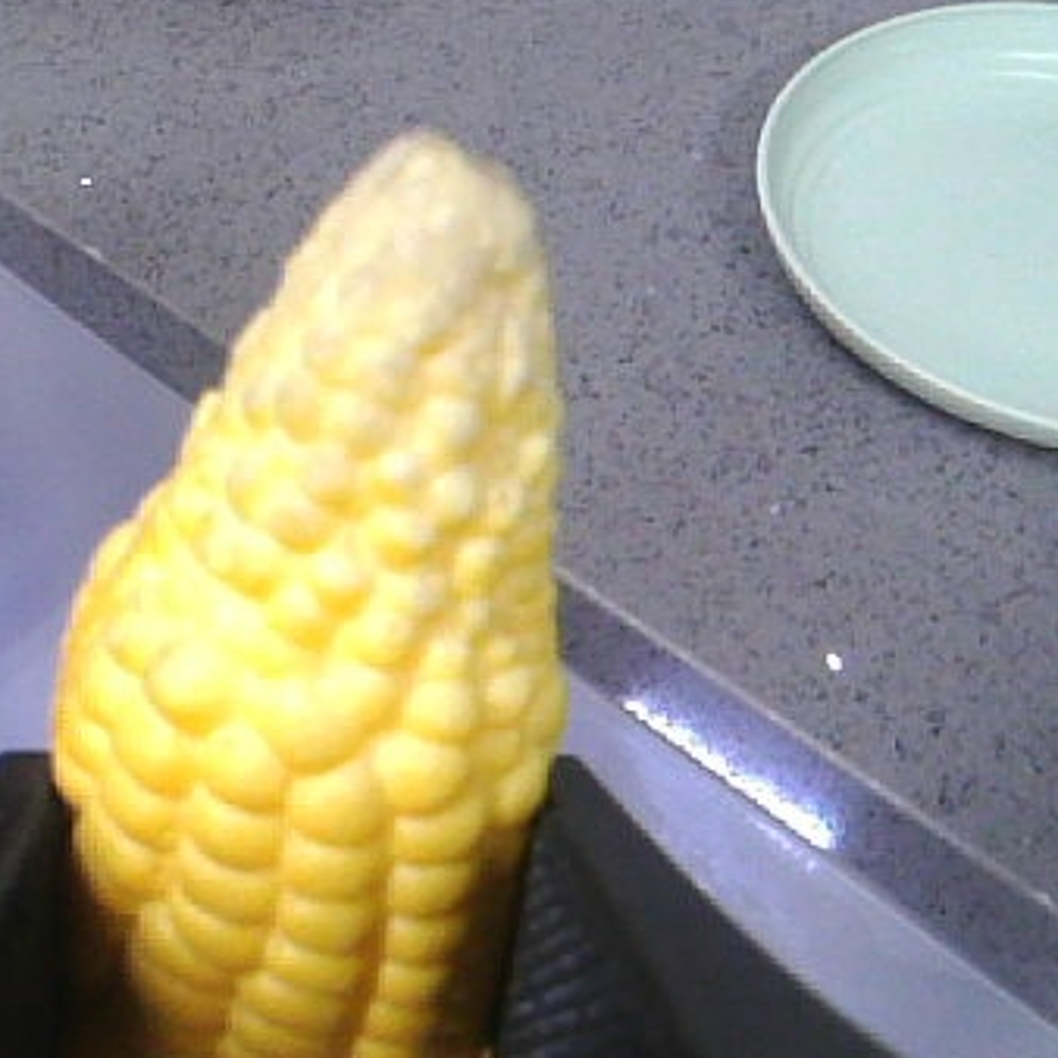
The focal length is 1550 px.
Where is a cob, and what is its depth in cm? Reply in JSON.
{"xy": [311, 715], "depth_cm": 9.7}
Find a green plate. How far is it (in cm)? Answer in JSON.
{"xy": [1028, 201], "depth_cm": 53.2}
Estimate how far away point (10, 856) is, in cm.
9.7
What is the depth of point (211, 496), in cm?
10.1
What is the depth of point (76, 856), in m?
0.11
